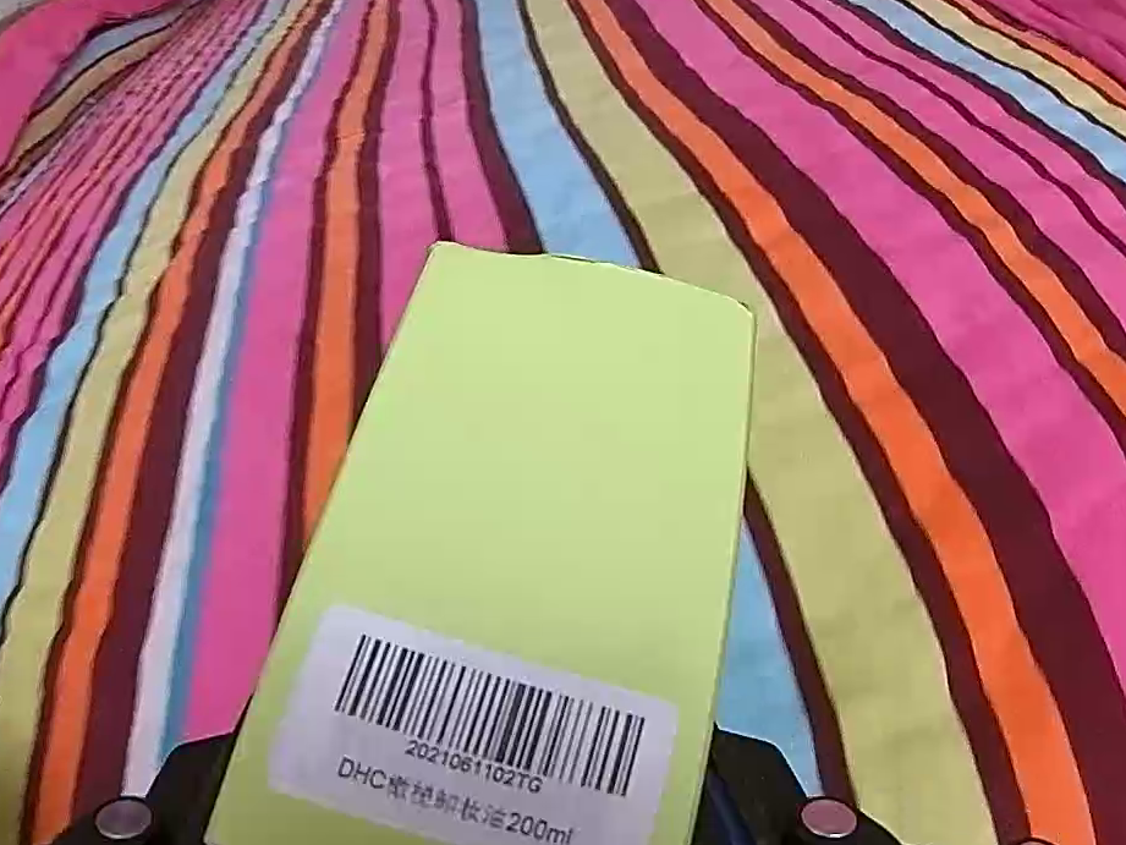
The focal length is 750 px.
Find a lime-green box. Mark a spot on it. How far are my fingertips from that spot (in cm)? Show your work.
Where the fingertips would meet: at (483, 689), depth ≈ 12.9 cm
Lime-green box: at (538, 560), depth ≈ 7.9 cm
Forward = object depth − fingertip depth = 7.9 − 12.9 = -5.0 cm
Right of the fingertips ≈ 0.5 cm
Down from the fingertips ≈ -2.8 cm
Distance = √(forward² + right² + down²) = √((-5.0)² + 0.5² + (-2.8)²) = 5.8 cm
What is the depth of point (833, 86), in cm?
30.8
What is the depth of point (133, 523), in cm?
26.2
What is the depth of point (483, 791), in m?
0.067
